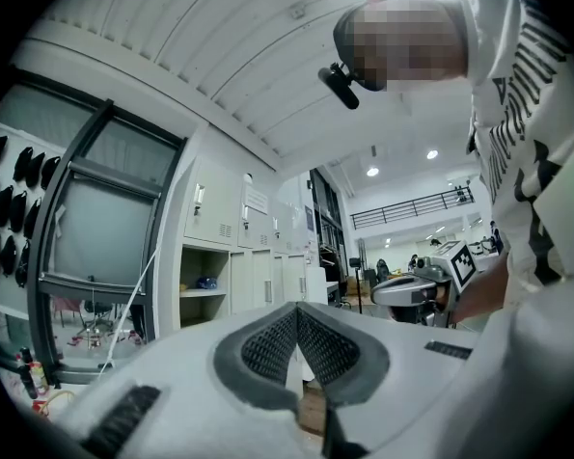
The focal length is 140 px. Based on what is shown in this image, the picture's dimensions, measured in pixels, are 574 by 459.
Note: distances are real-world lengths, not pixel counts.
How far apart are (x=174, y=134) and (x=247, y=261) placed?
1.60 metres

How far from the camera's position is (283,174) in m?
2.07

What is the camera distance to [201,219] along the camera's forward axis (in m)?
0.63

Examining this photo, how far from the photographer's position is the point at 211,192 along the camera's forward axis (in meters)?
0.70

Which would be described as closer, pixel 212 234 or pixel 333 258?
pixel 212 234

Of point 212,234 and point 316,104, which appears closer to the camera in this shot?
point 212,234

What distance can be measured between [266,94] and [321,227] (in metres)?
3.19

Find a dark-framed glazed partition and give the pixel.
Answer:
(93,247)

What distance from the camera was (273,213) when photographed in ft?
3.60

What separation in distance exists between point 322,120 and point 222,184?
146.8 cm

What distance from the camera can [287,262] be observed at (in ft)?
3.03

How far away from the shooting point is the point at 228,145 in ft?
4.75

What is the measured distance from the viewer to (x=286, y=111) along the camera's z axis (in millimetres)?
1360

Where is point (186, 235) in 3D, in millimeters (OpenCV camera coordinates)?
(-430, 27, 561)

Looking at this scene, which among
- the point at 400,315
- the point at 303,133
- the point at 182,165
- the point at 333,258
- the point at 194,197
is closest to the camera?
the point at 400,315

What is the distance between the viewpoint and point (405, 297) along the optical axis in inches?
6.49

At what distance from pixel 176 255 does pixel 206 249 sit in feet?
0.50

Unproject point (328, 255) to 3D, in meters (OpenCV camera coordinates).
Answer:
(0.795, 0.494, 2.710)
